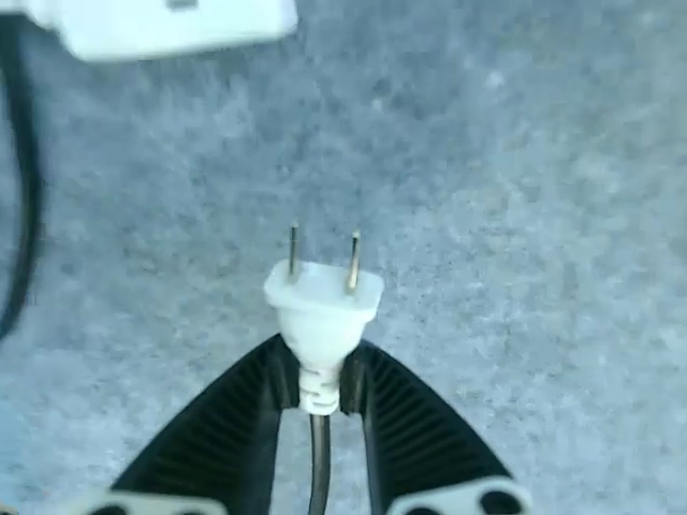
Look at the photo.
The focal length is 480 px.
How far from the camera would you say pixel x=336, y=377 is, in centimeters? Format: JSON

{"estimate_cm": 12}

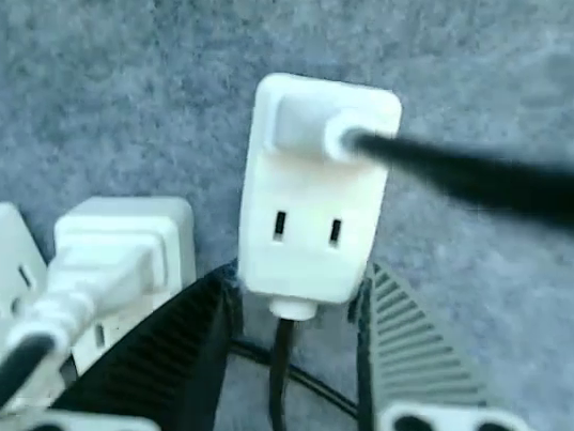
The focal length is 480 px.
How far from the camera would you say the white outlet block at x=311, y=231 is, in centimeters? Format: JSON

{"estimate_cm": 10}

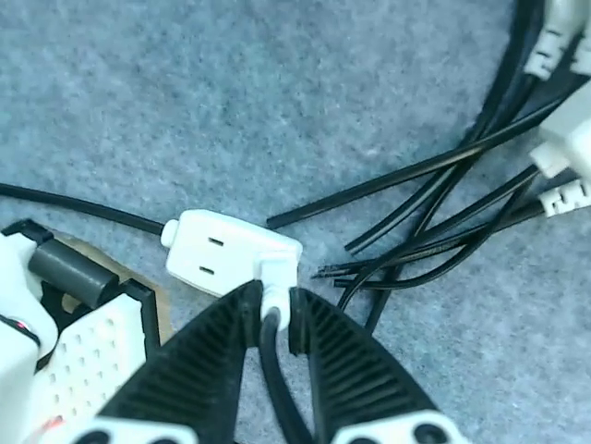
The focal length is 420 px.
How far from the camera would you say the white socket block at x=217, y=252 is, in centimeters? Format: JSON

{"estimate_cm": 16}

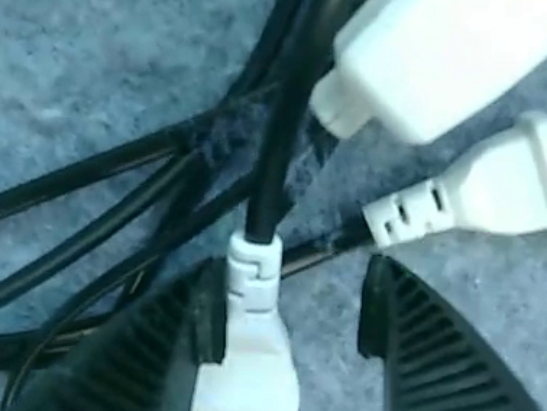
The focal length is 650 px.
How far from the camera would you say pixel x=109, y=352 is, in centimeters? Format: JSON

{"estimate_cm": 10}

